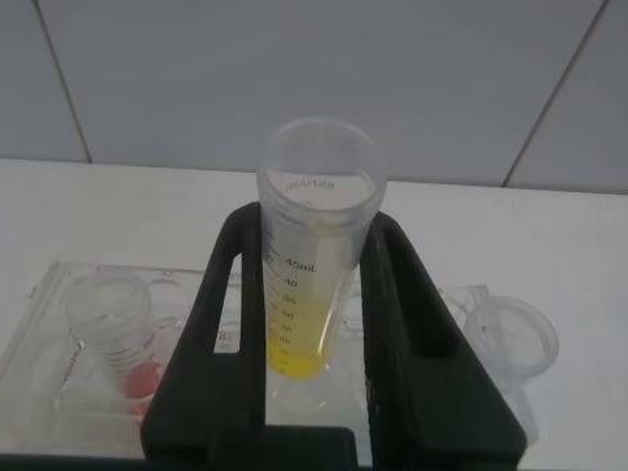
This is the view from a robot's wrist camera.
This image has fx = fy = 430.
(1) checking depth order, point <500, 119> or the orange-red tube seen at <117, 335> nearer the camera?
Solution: the orange-red tube seen at <117, 335>
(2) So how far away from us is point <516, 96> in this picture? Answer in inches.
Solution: 14.0 inches
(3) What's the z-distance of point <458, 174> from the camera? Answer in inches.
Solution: 16.3 inches
